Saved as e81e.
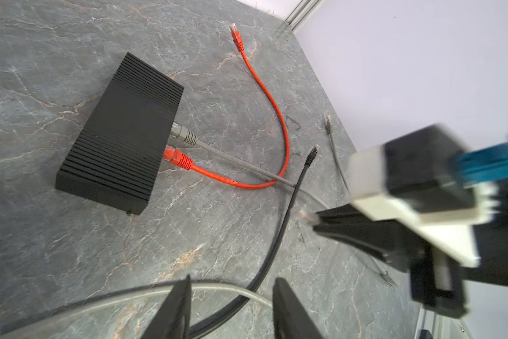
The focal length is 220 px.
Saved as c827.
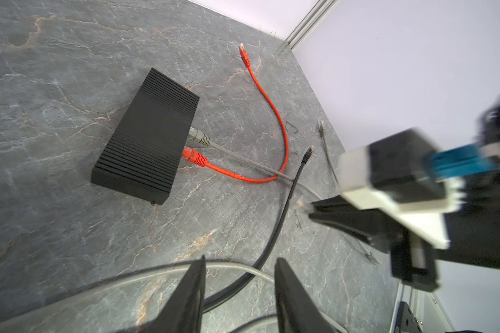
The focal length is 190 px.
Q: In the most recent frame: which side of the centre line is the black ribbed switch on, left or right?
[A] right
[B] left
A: [B] left
